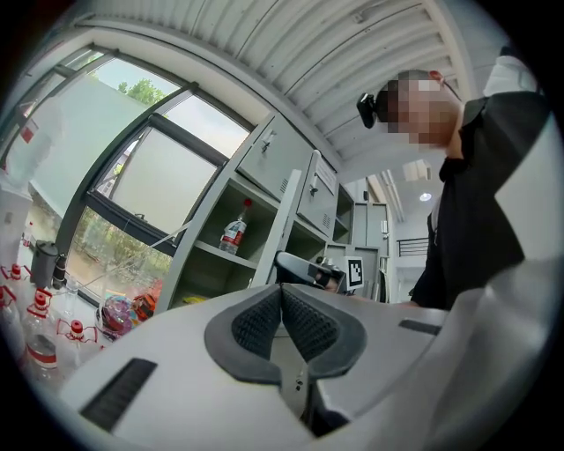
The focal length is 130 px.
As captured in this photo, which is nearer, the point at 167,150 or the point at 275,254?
the point at 275,254

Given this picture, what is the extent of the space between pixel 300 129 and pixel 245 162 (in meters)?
1.422

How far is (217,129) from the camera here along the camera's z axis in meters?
1.170

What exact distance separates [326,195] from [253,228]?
0.457 m

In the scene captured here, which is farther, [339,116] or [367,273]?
[339,116]

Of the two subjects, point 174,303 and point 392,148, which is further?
point 392,148

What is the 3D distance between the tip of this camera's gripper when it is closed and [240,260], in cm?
36.4

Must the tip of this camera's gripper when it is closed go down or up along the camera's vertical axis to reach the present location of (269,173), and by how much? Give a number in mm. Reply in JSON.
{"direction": "up", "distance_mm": 235}

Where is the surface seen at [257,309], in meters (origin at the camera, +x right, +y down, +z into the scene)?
(-0.016, 0.057, 0.078)

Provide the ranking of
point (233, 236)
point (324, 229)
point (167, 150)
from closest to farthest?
point (233, 236)
point (324, 229)
point (167, 150)

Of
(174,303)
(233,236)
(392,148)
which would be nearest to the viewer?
(174,303)

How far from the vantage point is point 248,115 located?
128.6cm

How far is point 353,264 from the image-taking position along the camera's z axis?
9.31 inches

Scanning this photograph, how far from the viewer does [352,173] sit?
168.4 centimetres

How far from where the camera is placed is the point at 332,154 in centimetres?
164.0

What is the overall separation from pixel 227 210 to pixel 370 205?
39.72 inches

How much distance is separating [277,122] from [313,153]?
0.278m

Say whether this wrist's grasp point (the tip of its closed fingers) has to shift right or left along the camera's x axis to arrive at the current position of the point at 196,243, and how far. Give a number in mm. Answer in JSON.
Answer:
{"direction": "left", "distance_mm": 263}

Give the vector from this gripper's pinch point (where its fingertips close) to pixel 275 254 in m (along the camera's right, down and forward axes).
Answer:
(-0.018, -0.002, 0.104)

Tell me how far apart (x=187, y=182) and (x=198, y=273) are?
2.597 feet

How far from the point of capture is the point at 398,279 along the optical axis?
13.601ft

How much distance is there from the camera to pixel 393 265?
4156mm

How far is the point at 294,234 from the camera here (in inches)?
26.57

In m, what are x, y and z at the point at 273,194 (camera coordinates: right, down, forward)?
(-0.029, -0.106, 0.484)

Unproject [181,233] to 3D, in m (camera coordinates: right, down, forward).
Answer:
(-0.729, 0.081, 0.832)

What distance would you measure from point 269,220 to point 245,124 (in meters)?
1.399

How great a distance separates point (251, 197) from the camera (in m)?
0.467
